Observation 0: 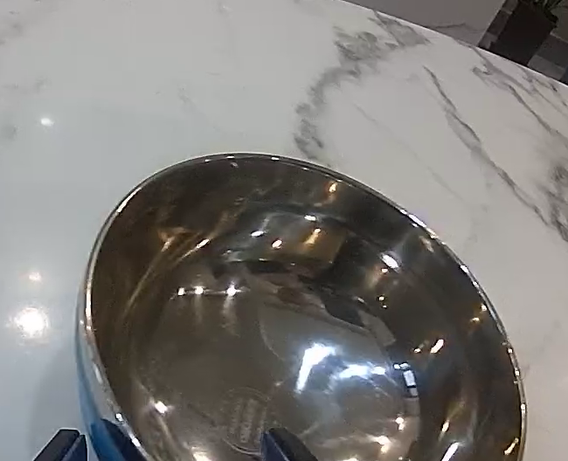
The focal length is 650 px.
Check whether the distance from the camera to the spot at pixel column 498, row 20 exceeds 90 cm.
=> yes
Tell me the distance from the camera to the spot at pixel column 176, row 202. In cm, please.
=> roughly 17.4 cm
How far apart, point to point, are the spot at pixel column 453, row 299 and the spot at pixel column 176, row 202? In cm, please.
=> roughly 8.6 cm
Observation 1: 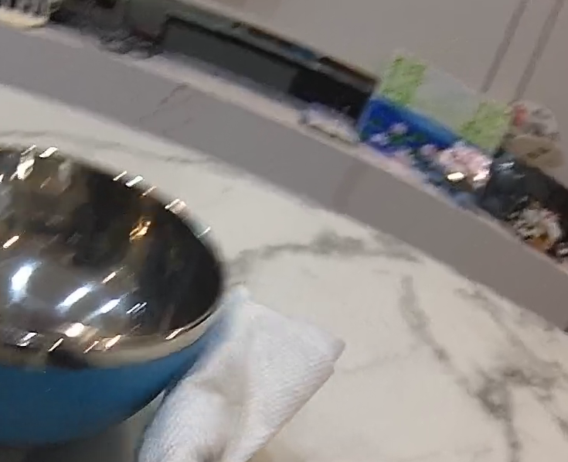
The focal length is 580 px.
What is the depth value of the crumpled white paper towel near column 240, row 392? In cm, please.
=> roughly 15.1 cm
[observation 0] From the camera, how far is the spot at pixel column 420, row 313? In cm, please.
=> roughly 19.2 cm
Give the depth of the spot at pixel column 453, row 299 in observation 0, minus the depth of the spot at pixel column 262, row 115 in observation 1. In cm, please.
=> -124.7 cm
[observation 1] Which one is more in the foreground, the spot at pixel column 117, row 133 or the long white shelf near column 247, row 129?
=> the spot at pixel column 117, row 133
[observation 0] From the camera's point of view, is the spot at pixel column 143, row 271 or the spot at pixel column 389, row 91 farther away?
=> the spot at pixel column 389, row 91
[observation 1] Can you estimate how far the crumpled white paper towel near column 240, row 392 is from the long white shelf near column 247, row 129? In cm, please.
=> roughly 133.3 cm
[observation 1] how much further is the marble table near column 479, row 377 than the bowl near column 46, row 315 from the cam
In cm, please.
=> roughly 21.5 cm
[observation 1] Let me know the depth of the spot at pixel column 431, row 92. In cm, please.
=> roughly 160.4 cm
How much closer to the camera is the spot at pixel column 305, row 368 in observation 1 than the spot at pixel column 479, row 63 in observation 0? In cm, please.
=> 39.9 cm
